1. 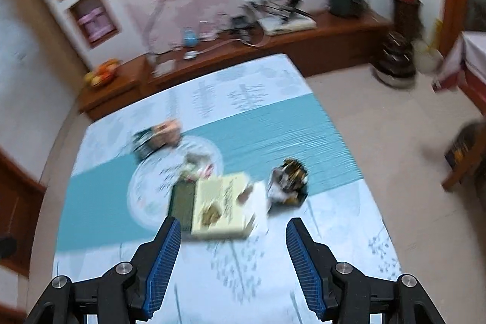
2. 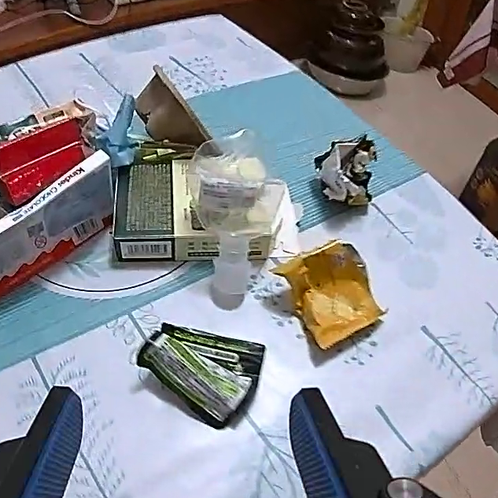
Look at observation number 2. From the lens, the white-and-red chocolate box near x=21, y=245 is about 37.1 cm away.
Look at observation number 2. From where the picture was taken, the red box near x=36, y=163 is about 40.4 cm away.
